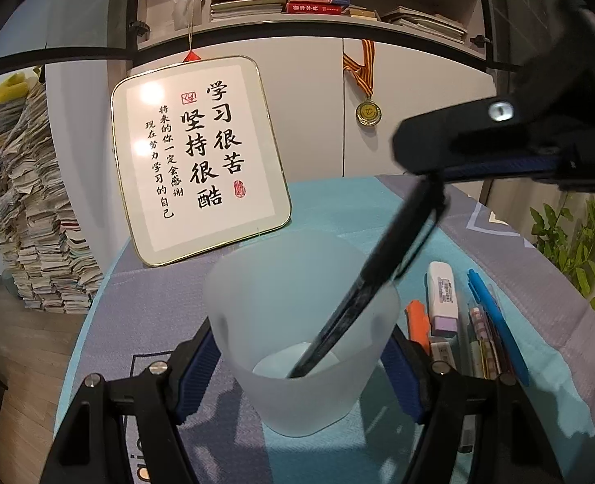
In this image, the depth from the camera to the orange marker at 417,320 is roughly 17.2cm.
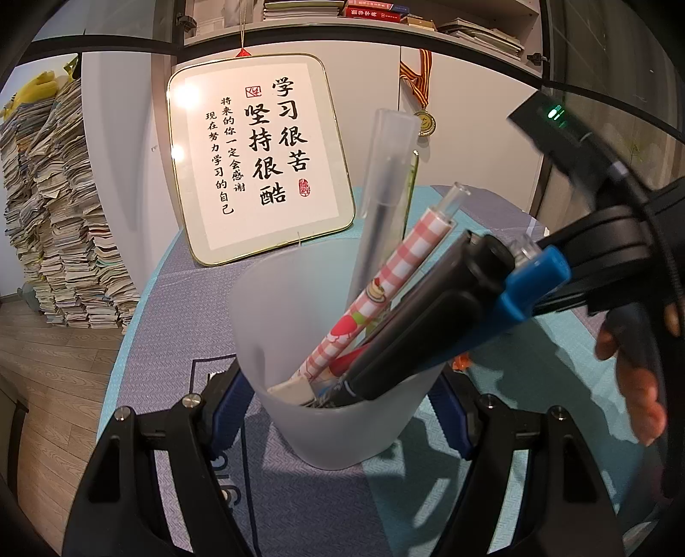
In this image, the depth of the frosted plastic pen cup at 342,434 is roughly 7.8cm.
